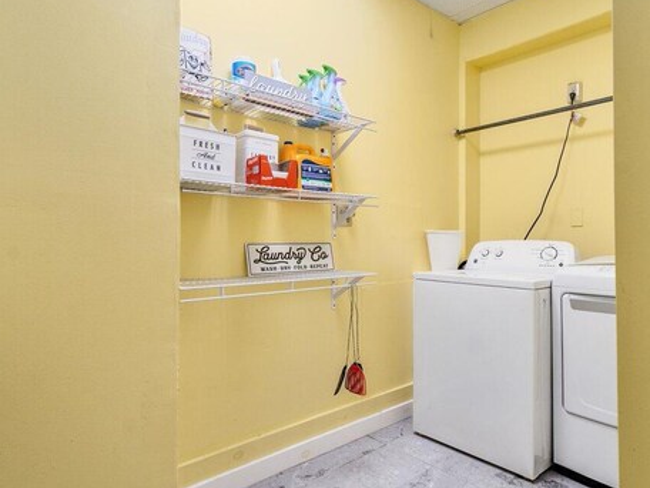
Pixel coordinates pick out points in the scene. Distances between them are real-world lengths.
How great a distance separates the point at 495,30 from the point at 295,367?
231 cm

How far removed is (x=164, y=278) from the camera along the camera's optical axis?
3.94ft

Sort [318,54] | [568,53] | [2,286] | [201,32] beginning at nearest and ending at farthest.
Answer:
[2,286], [201,32], [318,54], [568,53]

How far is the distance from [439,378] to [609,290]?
0.86 metres

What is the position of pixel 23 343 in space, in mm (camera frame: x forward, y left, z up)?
(999, 690, -228)

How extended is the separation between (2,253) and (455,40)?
106 inches

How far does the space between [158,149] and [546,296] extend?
1.61 m

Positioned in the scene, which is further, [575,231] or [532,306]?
[575,231]

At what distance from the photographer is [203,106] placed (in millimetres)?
1659

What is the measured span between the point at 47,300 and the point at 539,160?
8.22 ft

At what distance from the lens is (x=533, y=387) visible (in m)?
1.70

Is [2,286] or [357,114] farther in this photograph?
[357,114]

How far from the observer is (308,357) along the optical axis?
197cm

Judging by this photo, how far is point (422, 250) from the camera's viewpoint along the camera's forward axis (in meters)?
2.50

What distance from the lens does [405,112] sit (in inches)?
94.2

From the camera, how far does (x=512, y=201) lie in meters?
2.61

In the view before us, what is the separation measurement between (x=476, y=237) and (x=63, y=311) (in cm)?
240

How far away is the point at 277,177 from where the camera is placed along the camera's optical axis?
5.41ft

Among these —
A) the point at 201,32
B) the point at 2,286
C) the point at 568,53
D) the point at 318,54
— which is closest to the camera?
the point at 2,286

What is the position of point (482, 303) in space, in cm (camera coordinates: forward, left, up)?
(187, -71, -27)

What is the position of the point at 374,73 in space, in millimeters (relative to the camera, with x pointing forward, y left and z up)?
(2246, -266, 907)

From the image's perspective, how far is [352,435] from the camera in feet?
6.85

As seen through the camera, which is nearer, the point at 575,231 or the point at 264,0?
the point at 264,0
